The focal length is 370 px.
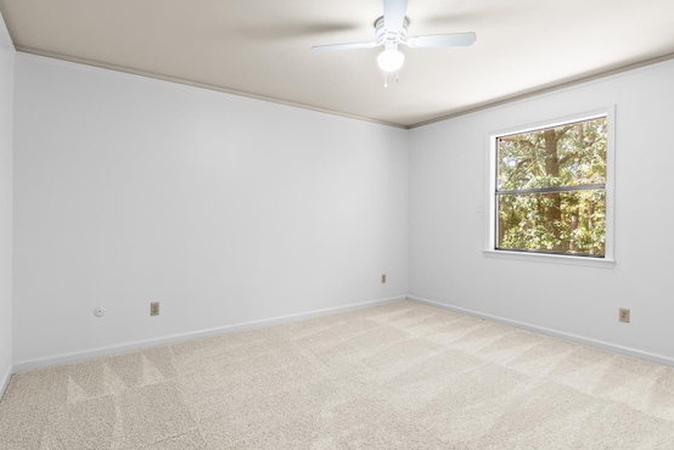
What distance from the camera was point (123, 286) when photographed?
308 centimetres

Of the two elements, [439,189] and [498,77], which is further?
[439,189]

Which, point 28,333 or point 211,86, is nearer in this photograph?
point 28,333

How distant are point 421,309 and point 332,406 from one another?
250 cm

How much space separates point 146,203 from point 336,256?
2.11 m

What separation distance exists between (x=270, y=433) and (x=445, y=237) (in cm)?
322

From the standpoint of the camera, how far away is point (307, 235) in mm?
4143

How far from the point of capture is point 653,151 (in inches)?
116

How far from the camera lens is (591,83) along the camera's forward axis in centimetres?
326

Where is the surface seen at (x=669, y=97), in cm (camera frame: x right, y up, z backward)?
(253, 97, -285)

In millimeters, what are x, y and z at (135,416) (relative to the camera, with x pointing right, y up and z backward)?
(-1150, -1092, -2118)

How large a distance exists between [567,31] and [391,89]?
4.93 ft

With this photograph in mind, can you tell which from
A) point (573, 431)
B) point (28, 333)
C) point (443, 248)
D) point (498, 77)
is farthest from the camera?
point (443, 248)

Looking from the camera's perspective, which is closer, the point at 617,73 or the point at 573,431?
the point at 573,431

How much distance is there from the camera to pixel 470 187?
4.29 meters

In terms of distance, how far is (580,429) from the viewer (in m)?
2.07

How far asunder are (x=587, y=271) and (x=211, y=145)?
361 centimetres

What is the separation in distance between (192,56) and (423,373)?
2952 millimetres

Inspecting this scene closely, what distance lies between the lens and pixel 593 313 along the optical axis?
330 cm

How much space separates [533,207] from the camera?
3899 mm

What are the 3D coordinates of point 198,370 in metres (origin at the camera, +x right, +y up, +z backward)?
(-1.03, -1.08, -2.75)

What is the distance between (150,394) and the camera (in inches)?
93.5

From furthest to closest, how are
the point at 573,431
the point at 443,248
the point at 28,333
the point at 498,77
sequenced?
the point at 443,248, the point at 498,77, the point at 28,333, the point at 573,431
